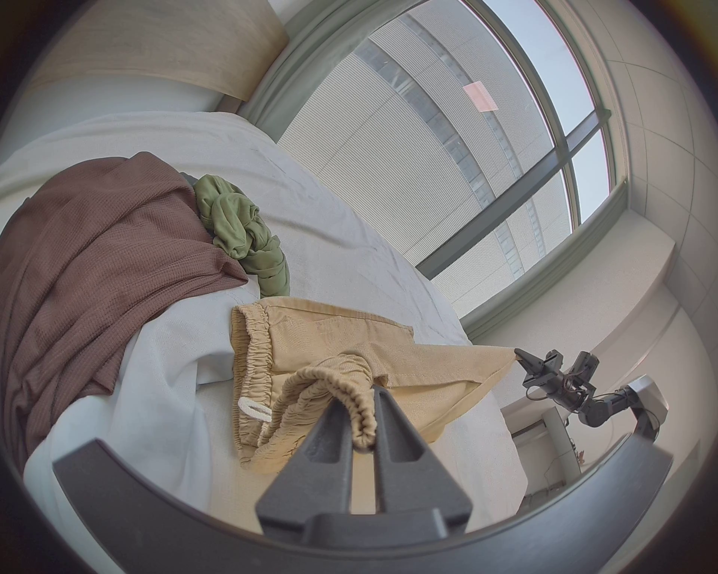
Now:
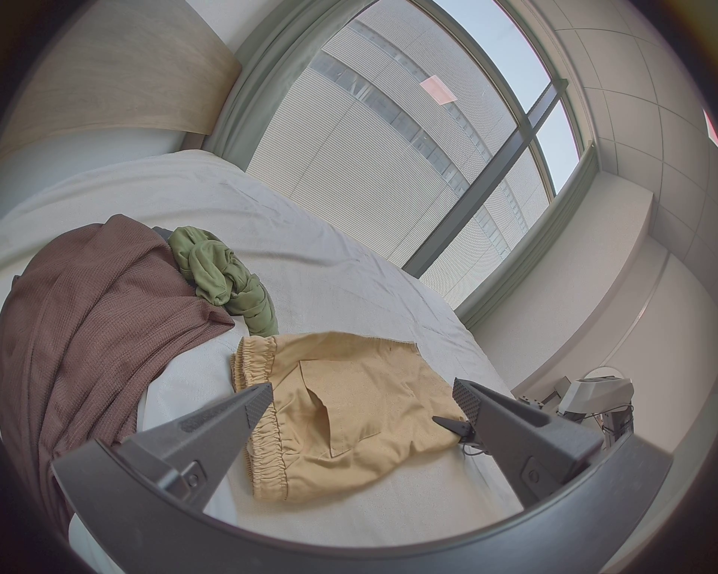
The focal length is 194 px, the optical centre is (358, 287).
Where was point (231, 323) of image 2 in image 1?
[244, 279]
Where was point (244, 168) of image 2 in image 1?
[275, 140]
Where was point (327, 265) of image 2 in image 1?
[345, 246]
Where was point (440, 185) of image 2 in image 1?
[466, 193]
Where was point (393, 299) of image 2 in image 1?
[405, 294]
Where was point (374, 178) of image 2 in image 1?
[404, 172]
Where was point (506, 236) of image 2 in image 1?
[523, 256]
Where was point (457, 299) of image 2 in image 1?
[464, 309]
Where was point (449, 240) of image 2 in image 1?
[468, 247]
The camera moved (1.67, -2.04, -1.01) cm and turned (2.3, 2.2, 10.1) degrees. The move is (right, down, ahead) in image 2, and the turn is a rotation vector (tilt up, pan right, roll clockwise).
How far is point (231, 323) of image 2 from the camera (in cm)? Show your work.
Same point in image 1: (244, 279)
Lens distortion: too large to triangulate
Estimated depth: about 19.8 cm
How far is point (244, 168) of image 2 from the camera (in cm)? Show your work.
Same point in image 1: (275, 140)
Lens distortion: too large to triangulate
Estimated depth: about 83.0 cm
